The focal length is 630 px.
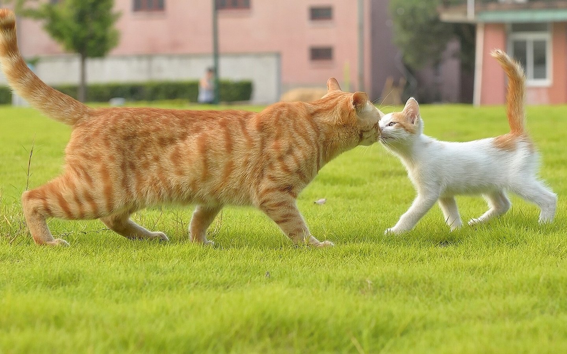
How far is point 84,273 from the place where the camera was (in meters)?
3.63

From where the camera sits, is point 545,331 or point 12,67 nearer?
point 545,331

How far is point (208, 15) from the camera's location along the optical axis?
3528cm

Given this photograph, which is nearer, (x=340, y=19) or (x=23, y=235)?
(x=23, y=235)

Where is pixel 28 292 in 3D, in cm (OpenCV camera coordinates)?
(-133, 60, 331)

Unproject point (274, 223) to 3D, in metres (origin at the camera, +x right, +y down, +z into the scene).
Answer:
(-0.07, 0.39, 5.33)

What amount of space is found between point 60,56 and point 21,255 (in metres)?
35.1

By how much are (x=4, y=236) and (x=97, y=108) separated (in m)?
1.14

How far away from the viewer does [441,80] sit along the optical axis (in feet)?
118

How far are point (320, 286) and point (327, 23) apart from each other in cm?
3282

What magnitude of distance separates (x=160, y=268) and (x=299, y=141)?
1428 mm

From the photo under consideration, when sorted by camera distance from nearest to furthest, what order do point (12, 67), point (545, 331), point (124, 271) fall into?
point (545, 331), point (124, 271), point (12, 67)

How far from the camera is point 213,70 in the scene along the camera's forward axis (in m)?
27.0

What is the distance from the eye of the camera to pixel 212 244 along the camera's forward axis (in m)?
4.59

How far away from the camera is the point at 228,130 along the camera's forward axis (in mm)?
4668

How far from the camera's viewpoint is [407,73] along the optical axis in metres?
36.7

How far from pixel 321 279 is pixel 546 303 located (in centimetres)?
118

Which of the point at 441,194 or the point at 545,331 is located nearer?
the point at 545,331

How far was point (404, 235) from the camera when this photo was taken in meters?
4.68

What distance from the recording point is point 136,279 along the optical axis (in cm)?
353

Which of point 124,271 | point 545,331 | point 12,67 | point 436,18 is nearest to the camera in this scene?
point 545,331

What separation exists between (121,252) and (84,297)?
3.10 feet

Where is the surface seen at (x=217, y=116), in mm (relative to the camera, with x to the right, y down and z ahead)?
(-503, -461, 4805)
